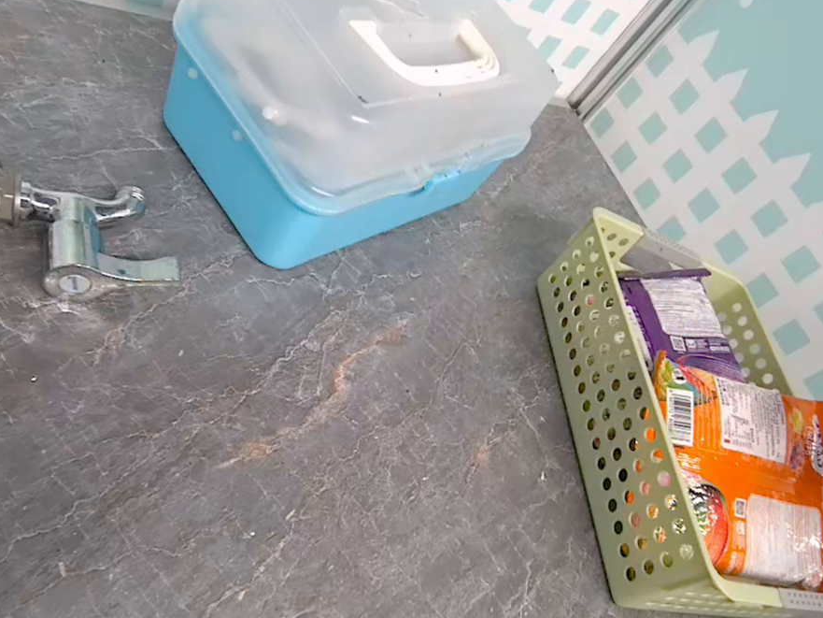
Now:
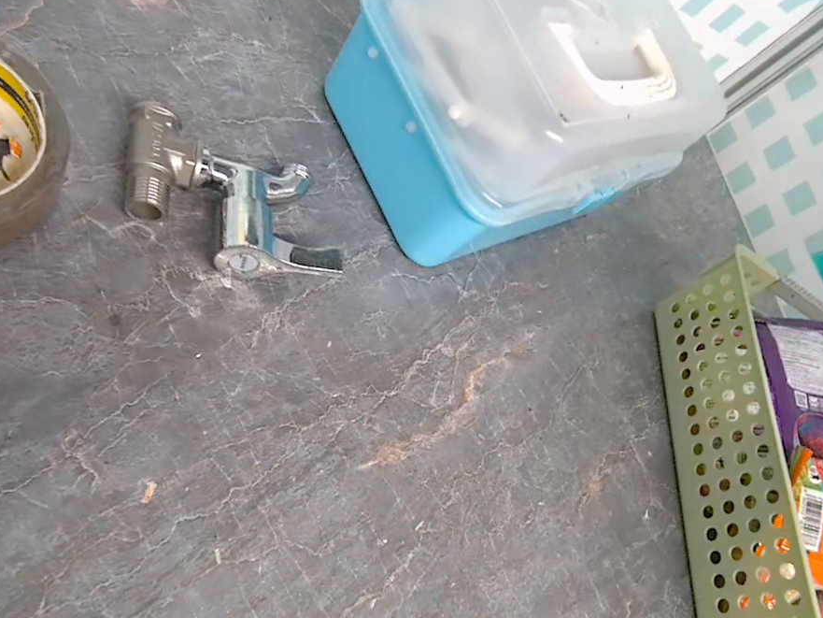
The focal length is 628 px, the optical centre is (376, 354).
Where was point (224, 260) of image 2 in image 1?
[54, 284]
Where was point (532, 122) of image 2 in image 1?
[339, 110]
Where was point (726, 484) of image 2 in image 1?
[612, 433]
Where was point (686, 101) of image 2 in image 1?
[510, 78]
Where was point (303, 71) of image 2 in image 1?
[141, 105]
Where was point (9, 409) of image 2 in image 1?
out of view
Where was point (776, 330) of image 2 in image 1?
[649, 283]
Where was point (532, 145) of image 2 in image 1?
[344, 132]
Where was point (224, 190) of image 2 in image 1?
[49, 218]
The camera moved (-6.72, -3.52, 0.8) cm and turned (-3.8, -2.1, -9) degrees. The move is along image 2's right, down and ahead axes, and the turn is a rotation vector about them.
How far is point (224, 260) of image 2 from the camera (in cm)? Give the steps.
Match in image 1: (54, 284)
Lens distortion: small
Without the rotation = (54, 284) rotated by (3.8, 2.1, 9) degrees = (97, 196)
Parallax in x = 97 − 224 = -127 px
Pixels from centre = 97 − 376 = -279 px
Depth = (focal length × move right − pixels from centre × move ahead) / parallax = (628 × (-6.72) − (-279) × 0.8) / (-127) = (-4220.16 − (-223.2)) / (-127) = -3996.96 / (-127) = 31.5 cm
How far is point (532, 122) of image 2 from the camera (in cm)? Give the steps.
Match in image 1: (339, 110)
Lens distortion: small, but non-square pixels can throw off triangulation
Depth ≈ 32.1 cm
